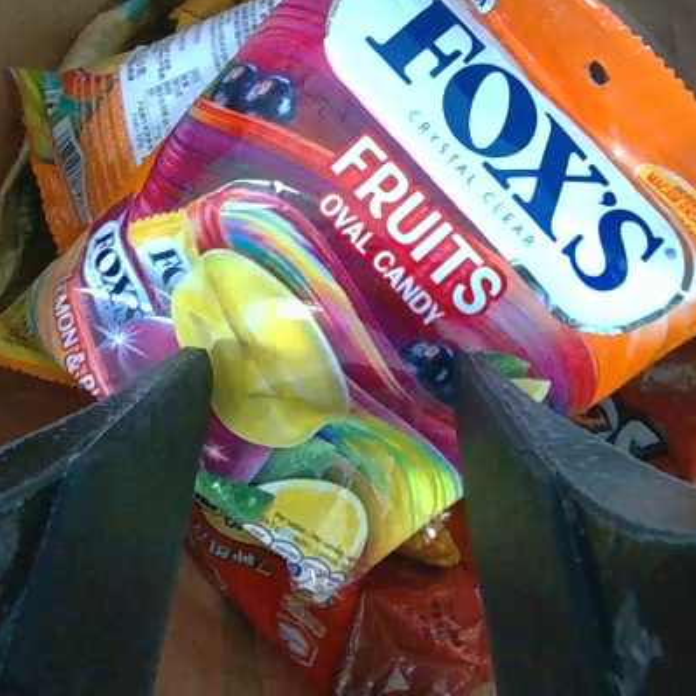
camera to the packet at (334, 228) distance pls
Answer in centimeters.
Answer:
15 cm
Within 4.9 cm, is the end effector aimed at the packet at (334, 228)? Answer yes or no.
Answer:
yes
